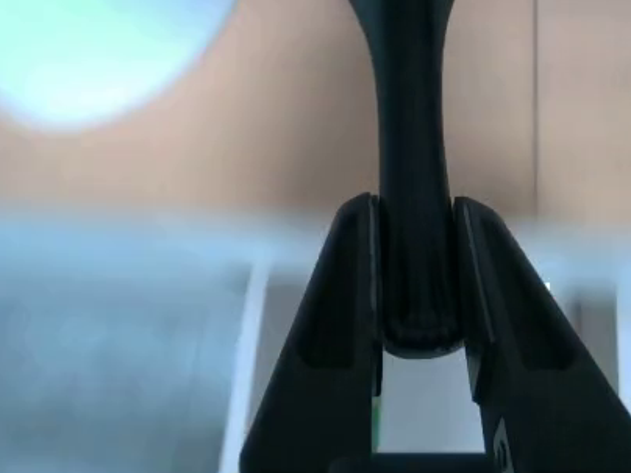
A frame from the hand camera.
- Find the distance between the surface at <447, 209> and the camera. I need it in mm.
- It's 132 millimetres away.
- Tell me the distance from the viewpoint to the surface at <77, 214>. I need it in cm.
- Approximately 27.2 centimetres.
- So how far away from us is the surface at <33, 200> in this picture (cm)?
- That's 27.2 centimetres.
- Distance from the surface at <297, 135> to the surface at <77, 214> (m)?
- Best guess: 0.119 metres.
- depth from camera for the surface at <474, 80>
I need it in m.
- The depth is 0.236 metres.
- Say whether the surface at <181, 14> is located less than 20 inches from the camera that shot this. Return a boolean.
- true
